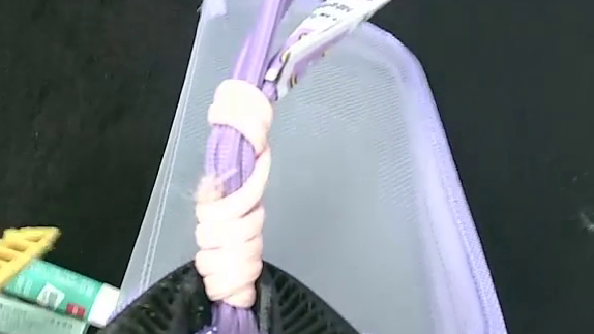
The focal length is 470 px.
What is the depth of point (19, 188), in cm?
24.9
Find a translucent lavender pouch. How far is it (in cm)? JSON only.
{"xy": [369, 224], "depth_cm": 25.9}
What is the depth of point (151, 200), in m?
0.258
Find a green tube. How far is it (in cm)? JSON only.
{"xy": [48, 284], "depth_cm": 23.9}
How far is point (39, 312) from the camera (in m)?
0.240
